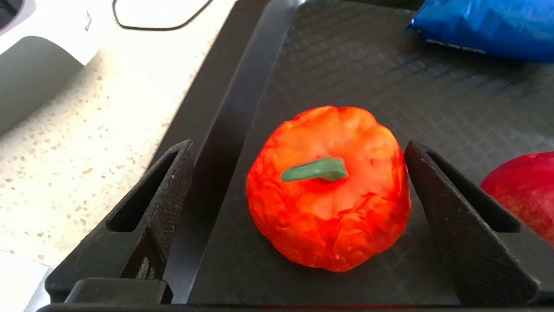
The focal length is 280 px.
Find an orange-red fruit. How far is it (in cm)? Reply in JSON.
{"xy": [330, 222], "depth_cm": 11.4}
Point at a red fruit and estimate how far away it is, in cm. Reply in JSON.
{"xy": [518, 183], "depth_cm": 11.6}
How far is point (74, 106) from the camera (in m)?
0.225
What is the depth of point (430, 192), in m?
0.104
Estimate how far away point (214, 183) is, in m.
0.180
